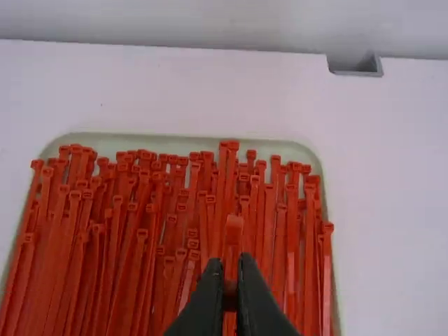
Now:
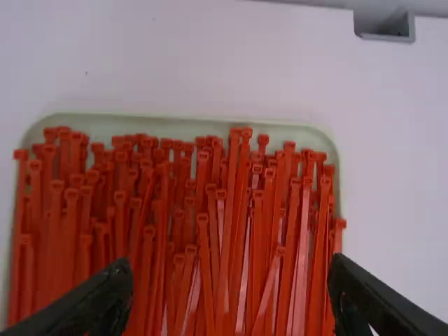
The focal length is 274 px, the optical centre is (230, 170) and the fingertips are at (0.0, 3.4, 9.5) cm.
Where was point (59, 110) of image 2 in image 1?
[74, 130]
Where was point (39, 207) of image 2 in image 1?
[45, 210]
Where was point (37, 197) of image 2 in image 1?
[45, 201]
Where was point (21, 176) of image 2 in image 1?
[34, 183]
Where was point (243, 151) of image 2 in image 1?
[231, 162]
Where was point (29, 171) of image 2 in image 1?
[42, 179]
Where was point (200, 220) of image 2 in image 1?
[191, 223]
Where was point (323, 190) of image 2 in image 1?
[308, 196]
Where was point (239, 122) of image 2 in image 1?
[228, 139]
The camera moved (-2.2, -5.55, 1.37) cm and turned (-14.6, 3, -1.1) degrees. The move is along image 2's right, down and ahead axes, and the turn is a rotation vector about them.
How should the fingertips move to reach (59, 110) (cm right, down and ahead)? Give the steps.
In image 1: (74, 130)
Lens distortion: small
Corrected for the turn = (74, 130) rotated by (14.6, -3, 1.1) degrees = (43, 48)
Shift in y = 48 - 110 = -62 px
Pixels from centre = 48 - 170 = -122 px
Depth = (focal length × move down - pixels from centre × move ahead) / shift = (274 × (-5.55) - (-122) × 1.37) / (-62) = (-1520.7 - (-167.14)) / (-62) = -1353.56 / (-62) = 21.8 cm
Right of the camera ≈ -13.8 cm
Down from the camera ≈ -4.9 cm
From the fingertips = (right, down, depth) - fingertips = (-13.8, -4.9, 21.8) - (0.0, 3.4, 9.5) = (-13.8, -8.3, 12.3) cm
Between the fingers? no
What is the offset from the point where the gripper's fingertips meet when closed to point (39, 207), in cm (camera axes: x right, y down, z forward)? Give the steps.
In image 1: (45, 210)
Lens distortion: small
Corrected for the turn = (45, 210) rotated by (14.6, -3, 1.1) degrees = (24, 136)
Shift in y = 136 - 207 = -71 px
Pixels from centre = 136 - 170 = -34 px
Depth = (focal length × move down - pixels from centre × move ahead) / shift = (274 × (-5.55) - (-34) × 1.37) / (-71) = (-1520.7 - (-46.58)) / (-71) = -1474.12 / (-71) = 20.8 cm
Right of the camera ≈ -14.7 cm
Down from the camera ≈ 2.8 cm
From the fingertips = (right, down, depth) - fingertips = (-14.7, 2.8, 20.8) - (0.0, 3.4, 9.5) = (-14.7, -0.6, 11.3) cm
Between the fingers? no
